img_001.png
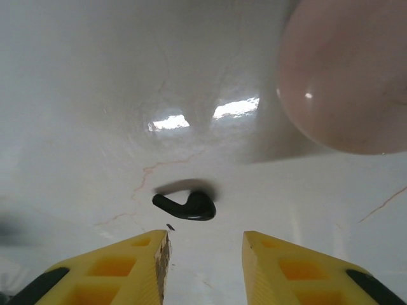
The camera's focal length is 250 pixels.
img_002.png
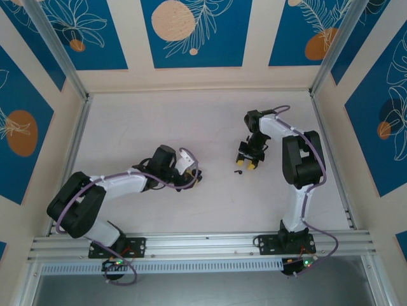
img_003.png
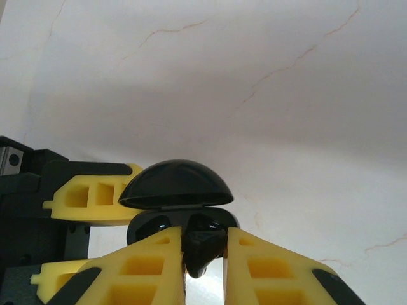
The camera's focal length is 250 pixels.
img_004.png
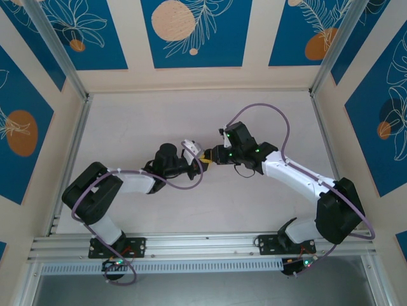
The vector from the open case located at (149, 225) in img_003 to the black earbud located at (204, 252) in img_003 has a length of 3.2 centimeters.
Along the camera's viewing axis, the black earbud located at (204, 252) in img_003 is 8.4 centimeters out.
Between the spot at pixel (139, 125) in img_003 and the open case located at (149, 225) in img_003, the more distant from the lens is the spot at pixel (139, 125) in img_003.
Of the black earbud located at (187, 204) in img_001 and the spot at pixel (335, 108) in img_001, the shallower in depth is the spot at pixel (335, 108) in img_001.
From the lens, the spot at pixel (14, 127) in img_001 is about 11.2 centimeters away.
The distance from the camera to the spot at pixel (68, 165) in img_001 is 12.5 centimeters.
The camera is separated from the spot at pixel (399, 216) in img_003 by 17.8 centimeters.
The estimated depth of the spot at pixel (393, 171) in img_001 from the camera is 9.2 centimeters.
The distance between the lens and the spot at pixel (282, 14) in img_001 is 6.3 centimeters.
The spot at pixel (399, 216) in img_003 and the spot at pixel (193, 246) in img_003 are 17.5 centimeters apart.
